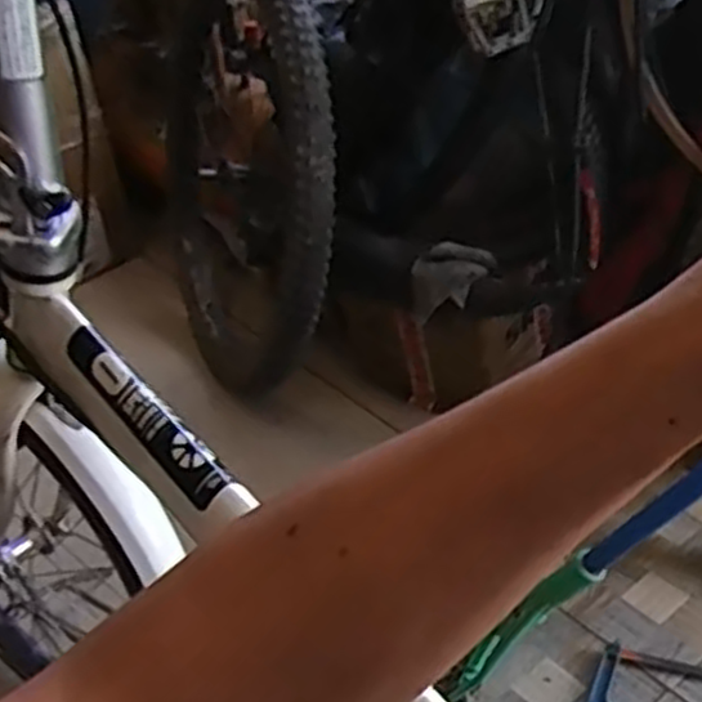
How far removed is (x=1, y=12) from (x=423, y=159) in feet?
2.894

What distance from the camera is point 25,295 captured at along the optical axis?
684 millimetres

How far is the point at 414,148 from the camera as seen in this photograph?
1398 mm

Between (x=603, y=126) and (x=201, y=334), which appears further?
(x=201, y=334)

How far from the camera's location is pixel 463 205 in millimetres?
1290

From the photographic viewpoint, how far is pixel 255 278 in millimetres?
1646

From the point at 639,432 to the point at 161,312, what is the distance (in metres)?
1.546

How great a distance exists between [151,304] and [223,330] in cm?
19.0

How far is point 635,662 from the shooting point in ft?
3.350

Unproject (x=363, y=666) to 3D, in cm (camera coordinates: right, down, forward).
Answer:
(0.4, 9.2, 26.0)

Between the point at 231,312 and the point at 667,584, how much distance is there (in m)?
0.903

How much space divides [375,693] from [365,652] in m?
0.019

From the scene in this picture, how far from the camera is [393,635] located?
0.258m

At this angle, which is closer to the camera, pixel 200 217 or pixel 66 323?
pixel 66 323

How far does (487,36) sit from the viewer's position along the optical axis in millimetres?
895

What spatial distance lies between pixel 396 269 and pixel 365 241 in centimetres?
6.0

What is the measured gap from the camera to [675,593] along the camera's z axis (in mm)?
1098

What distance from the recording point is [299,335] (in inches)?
51.68

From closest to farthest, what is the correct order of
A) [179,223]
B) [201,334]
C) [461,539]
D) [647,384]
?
[647,384] → [461,539] → [201,334] → [179,223]

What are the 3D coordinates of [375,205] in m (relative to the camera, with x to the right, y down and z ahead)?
(0.039, -0.207, 1.351)

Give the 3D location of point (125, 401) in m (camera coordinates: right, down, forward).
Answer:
(-0.145, 0.035, 0.622)

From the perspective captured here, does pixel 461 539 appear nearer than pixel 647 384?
No

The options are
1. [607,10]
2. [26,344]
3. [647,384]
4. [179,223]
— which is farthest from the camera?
[179,223]
